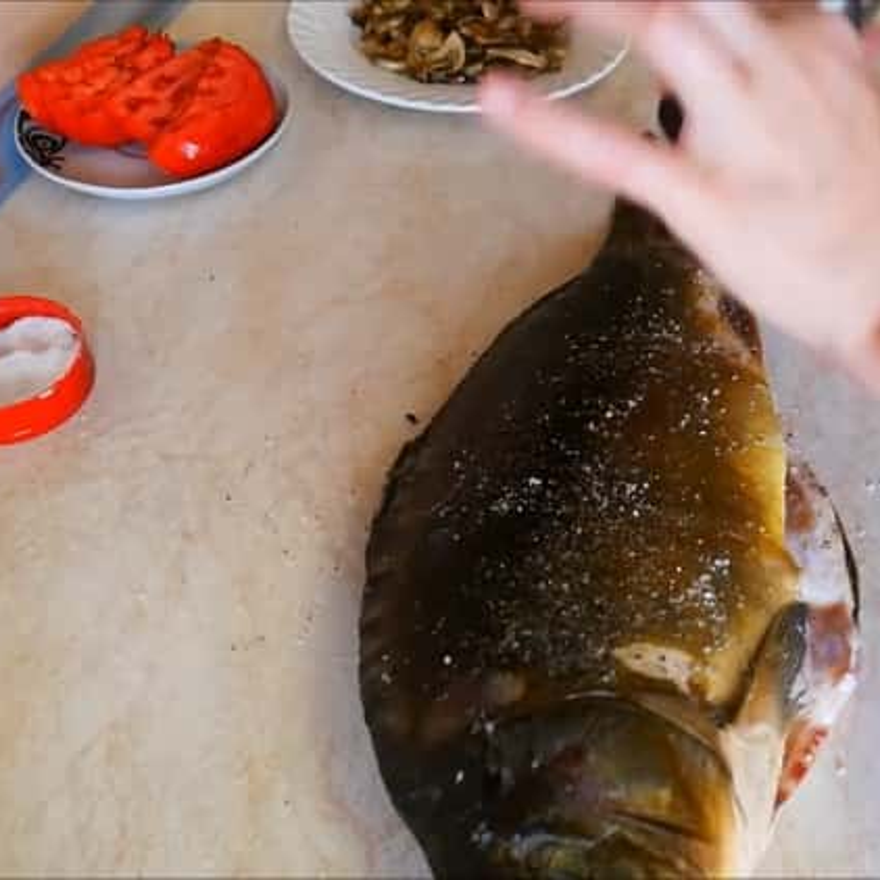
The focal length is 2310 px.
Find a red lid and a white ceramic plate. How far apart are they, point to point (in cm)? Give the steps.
Red lid: pixel (19, 411), depth ≈ 110.8 cm
White ceramic plate: pixel (128, 159), depth ≈ 128.0 cm
Offset across the image ≈ 14.4 cm
Depth offset = 128.0 - 110.8 = 17.2 cm
Distance = √(offset across the image² + depth offset²) = √(14.4² + 17.2²) = 22.4 cm
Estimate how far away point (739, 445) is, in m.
1.051
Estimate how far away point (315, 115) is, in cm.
133.0
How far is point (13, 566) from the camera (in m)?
1.066
